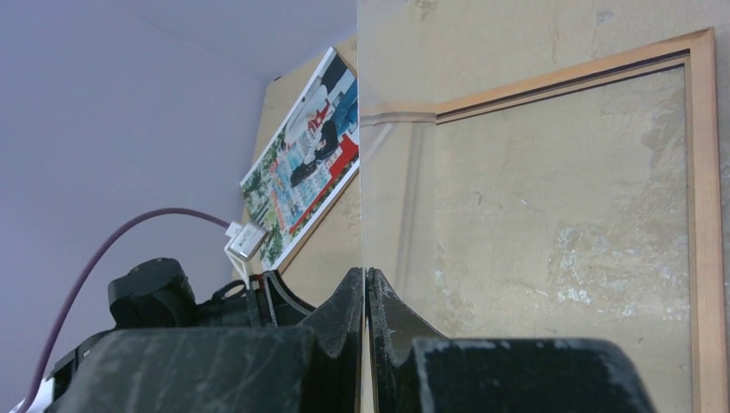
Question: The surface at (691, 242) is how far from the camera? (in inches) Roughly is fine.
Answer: 12 in

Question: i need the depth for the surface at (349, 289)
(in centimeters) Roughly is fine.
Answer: 11 cm

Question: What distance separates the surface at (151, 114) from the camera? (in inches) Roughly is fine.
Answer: 31 in

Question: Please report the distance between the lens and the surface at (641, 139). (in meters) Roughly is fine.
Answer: 0.34 m

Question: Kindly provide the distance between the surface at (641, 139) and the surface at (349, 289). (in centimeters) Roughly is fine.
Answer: 36 cm

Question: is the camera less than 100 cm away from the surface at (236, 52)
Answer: yes

